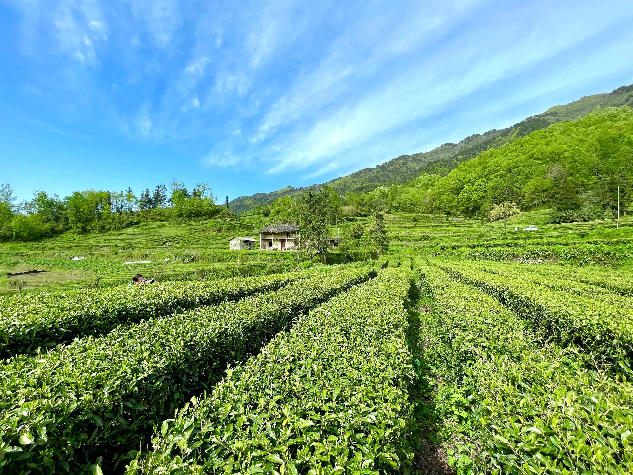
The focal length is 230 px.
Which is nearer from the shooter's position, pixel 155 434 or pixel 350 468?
pixel 350 468

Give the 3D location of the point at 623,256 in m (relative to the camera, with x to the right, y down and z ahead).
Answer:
(27.13, 1.67, 20.88)

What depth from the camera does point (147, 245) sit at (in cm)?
4640

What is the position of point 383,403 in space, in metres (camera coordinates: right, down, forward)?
(0.65, 1.65, 2.32)

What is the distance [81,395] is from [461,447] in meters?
4.33

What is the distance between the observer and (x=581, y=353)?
4.06 meters

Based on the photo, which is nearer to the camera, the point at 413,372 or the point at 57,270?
the point at 413,372

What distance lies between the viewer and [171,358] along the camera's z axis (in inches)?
138

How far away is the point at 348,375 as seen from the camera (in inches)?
111

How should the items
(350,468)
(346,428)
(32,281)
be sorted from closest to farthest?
(350,468), (346,428), (32,281)

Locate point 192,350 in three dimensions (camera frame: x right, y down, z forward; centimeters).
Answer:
(-214, 193, 397)

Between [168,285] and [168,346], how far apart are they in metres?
6.21

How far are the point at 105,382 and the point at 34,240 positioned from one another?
267ft

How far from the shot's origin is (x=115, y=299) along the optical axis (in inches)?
261

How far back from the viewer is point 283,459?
1.75 metres

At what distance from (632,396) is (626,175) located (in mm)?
66868

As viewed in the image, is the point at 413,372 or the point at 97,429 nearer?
the point at 97,429

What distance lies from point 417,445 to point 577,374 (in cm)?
224

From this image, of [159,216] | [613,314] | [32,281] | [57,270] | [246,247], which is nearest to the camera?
[613,314]

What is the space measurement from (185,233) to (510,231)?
214 ft

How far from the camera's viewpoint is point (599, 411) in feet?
7.03

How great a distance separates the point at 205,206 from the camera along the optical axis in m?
78.5

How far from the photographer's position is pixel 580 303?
584 centimetres
